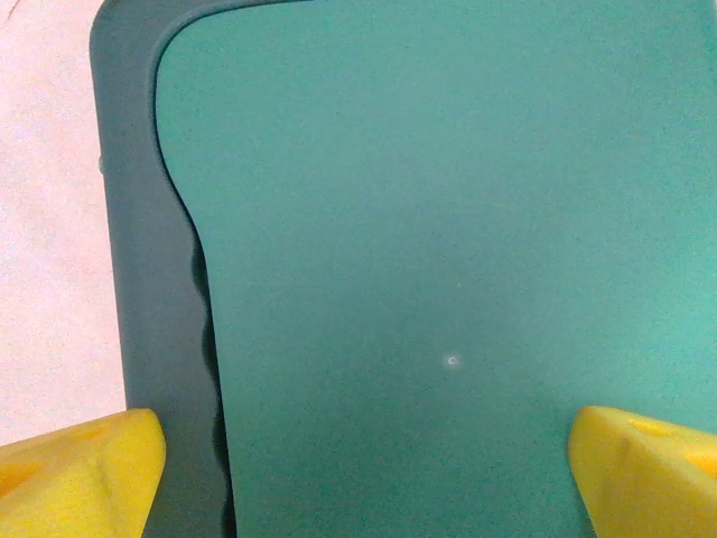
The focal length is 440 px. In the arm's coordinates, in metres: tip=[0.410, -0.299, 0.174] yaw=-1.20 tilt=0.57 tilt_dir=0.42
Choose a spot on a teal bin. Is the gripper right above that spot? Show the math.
Teal bin: pixel (415, 229)
Going straight down, the gripper lands at: (366, 432)
Gap right in the picture ≈ 0.011 m
Gap up in the picture ≈ 0.043 m
Picture right, in the arm's axes = (cos(yaw), sin(yaw)) = (cos(-1.20), sin(-1.20)) = (0.362, -0.932)
Picture up, in the arm's axes = (-sin(yaw), cos(yaw)) = (0.932, 0.362)
Move = gap right × picture right + gap up × picture up = 0.011 × (0.362, -0.932) + 0.043 × (0.932, 0.362) = (0.044, 0.005) m
New position = tip + move = (0.410, -0.299) + (0.044, 0.005) = (0.454, -0.294) m
Length of the move = √(0.044² + 0.005²) = 0.044 m
Lined up (within 0.02 m)? 0.044 ≥ 0.02, so no
